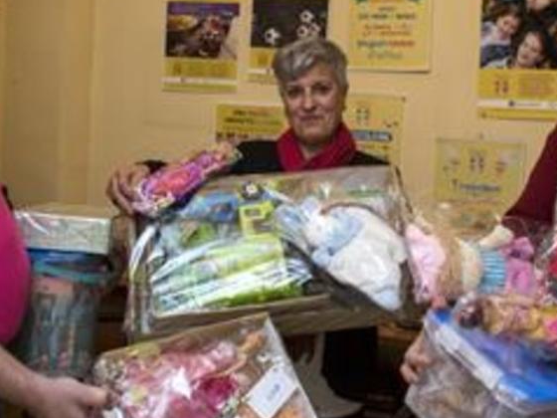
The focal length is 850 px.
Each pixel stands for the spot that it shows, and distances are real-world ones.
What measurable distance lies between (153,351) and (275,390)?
0.53ft

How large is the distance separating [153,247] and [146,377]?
208 mm

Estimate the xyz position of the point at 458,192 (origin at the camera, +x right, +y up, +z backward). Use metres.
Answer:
(0.58, 0.05, -2.72)

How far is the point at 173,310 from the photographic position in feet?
3.75

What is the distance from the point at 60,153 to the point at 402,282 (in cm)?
215

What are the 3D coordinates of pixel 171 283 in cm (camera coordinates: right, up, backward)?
(-14, -10, -116)

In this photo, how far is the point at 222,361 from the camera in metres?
1.07

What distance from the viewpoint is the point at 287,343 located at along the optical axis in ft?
5.09

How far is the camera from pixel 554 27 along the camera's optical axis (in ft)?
8.30

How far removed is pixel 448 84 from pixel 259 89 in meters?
0.65

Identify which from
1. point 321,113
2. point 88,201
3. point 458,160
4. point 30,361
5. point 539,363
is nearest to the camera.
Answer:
point 539,363

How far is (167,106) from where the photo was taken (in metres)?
3.06

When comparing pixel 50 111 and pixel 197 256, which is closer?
pixel 197 256

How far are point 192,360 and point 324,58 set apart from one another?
0.91 m

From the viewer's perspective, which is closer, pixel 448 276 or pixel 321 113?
pixel 448 276

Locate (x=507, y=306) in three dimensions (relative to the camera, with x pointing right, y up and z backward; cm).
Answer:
(27, -11, -100)

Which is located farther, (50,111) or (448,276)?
(50,111)

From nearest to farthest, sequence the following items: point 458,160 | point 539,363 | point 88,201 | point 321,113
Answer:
1. point 539,363
2. point 321,113
3. point 458,160
4. point 88,201

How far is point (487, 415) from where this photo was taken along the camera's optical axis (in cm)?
99

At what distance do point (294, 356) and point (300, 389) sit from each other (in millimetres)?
552

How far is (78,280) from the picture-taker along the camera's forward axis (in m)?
1.25

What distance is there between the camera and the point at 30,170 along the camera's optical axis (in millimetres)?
3076

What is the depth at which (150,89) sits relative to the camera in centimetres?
307
